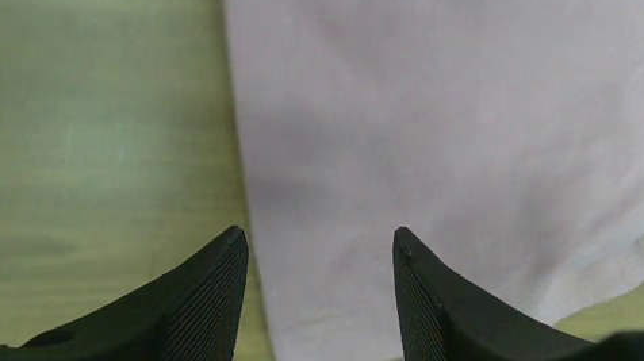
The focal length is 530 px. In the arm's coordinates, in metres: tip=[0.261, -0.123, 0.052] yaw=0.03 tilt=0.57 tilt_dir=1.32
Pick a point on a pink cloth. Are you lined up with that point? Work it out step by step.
Pink cloth: at (499, 43)
Going straight down, the gripper lands at: (300, 187)
Offset right in the image ≈ 0.069 m
Offset up in the image ≈ 0.049 m
Image right, in the arm's axes = (cos(yaw), sin(yaw)) = (cos(0.03), sin(0.03)) = (1.000, 0.030)
Image up, in the arm's axes = (-sin(yaw), cos(yaw)) = (-0.030, 1.000)
Move = offset right * image right + offset up * image up = 0.069 * (1.000, 0.030) + 0.049 * (-0.030, 1.000) = (0.068, 0.051) m
Goal = tip + move = (0.261, -0.123) + (0.068, 0.051) = (0.329, -0.072) m
Length of the move = sqrt(0.068^2 + 0.051^2) = 0.085 m
Lined up (within 0.02 m)? 0.085 >= 0.02, so no
